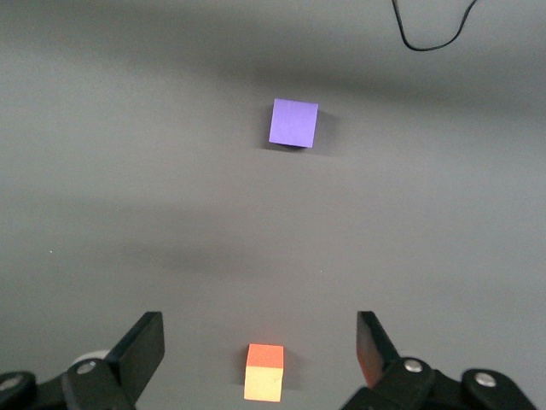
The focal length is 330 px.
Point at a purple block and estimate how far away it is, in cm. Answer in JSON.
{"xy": [294, 117], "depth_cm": 45.2}
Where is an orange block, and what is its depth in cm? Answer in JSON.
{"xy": [266, 358], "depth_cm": 55.3}
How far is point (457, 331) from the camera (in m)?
0.57
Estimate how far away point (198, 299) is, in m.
0.57
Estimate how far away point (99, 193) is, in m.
0.54
